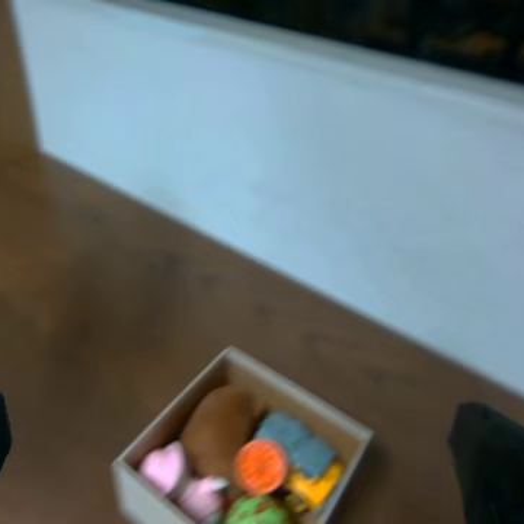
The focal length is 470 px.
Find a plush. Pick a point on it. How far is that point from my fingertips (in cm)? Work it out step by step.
Where the fingertips would meet: pixel (224, 433), depth ≈ 9.5 cm
Plush: pixel (219, 430), depth ≈ 50.4 cm
Forward = object depth − fingertip depth = 50.4 − 9.5 = 40.9 cm
Right of the fingertips ≈ -0.7 cm
Down from the fingertips ≈ 14.7 cm
Straight-line distance = √(forward² + right² + down²) = √(40.9² + (-0.7)² + 14.7²) = 43.5 cm
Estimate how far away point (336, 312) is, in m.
0.78
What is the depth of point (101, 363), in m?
0.67
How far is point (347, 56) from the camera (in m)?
0.61
